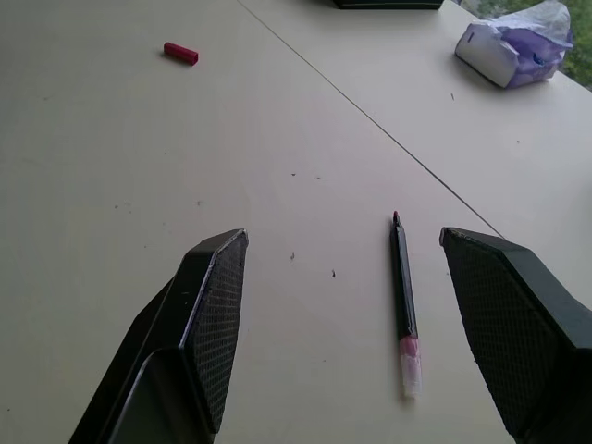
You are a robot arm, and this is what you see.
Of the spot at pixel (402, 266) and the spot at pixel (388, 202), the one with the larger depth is the spot at pixel (388, 202).
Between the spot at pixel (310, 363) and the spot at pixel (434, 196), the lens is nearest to the spot at pixel (310, 363).
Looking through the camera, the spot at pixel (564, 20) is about 16.8 inches away.
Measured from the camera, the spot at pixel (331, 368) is 8.4 inches away.
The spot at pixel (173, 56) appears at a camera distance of 15.1 inches.
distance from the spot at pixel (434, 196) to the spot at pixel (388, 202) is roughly 1.9 inches
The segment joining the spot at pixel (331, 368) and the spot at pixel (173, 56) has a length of 13.6 inches.
